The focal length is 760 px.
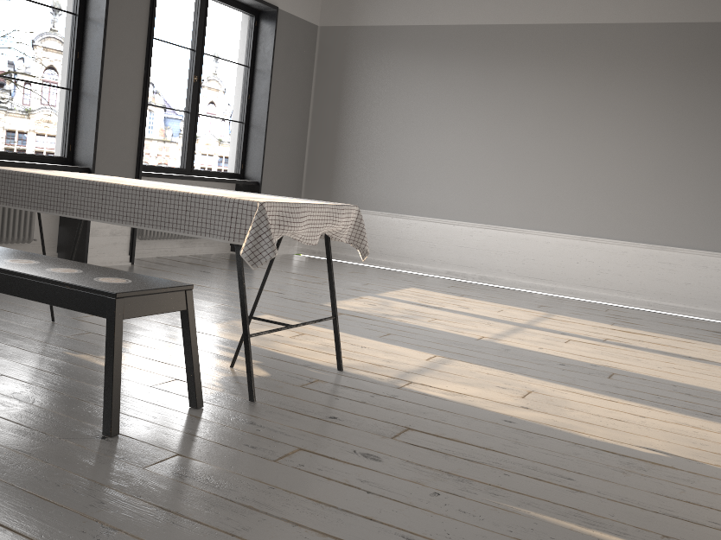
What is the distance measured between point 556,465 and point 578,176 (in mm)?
5139

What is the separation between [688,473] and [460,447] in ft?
2.62

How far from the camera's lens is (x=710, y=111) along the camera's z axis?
6.80 meters

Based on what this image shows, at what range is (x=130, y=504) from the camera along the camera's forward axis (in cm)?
202

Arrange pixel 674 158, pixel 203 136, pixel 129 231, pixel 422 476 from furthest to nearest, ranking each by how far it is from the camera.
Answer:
pixel 203 136 > pixel 674 158 > pixel 129 231 > pixel 422 476

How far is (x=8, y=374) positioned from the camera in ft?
9.90

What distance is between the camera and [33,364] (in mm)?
3199

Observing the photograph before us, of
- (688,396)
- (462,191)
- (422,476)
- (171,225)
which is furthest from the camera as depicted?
(462,191)

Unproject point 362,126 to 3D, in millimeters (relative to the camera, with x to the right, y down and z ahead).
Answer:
(24, -1590, 8398)

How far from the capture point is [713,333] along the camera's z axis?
6.06 metres

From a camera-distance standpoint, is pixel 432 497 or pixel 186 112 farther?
pixel 186 112

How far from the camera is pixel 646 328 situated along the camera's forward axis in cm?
596

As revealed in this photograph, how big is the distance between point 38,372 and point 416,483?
5.40 ft

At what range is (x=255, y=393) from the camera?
3133 mm

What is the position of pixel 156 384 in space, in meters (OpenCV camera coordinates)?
(-0.83, 0.46, 3.11)

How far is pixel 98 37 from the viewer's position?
5.83 meters

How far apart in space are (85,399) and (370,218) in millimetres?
5799

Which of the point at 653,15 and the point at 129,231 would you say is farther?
the point at 653,15

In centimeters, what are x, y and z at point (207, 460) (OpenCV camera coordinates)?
(-47, 58, 237)

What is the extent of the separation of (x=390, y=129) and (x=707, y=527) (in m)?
6.40

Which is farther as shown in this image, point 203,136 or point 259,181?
point 203,136

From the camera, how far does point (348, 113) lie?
8.47 metres

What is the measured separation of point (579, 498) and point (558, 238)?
5.31 metres
